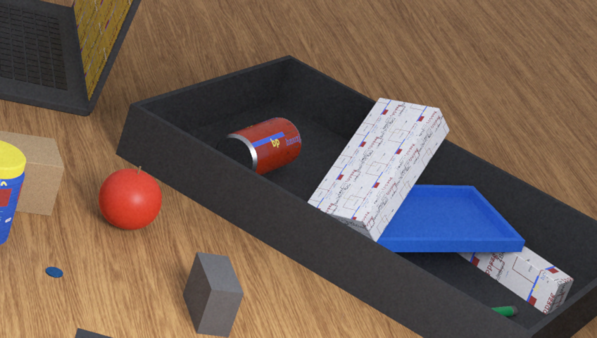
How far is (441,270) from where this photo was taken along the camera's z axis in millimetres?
2115

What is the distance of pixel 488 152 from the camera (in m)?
2.540

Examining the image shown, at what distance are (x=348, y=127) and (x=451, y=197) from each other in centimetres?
25.5

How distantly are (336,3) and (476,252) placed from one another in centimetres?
91.2

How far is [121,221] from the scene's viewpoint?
6.311ft

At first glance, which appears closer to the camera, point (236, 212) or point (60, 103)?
point (236, 212)

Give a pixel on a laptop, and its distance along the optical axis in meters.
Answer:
(60, 51), 2.335 meters

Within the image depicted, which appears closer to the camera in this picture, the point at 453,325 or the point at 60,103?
the point at 453,325

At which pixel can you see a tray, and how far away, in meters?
(448, 223), 2.129 meters

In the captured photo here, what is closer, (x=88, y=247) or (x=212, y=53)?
(x=88, y=247)

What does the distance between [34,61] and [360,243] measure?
1.941ft

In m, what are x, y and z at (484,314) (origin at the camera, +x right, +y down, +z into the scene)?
(0.217, 0.169, 1.899)

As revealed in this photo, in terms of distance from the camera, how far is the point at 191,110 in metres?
2.230

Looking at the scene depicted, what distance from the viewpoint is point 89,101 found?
7.204ft

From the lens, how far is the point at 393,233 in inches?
81.34

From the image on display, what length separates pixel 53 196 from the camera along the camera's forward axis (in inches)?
75.34

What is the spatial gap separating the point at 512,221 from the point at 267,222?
1.414 feet

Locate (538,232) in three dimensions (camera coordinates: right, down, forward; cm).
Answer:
(33.6, 8.8, 227.4)

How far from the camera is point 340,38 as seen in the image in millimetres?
2791
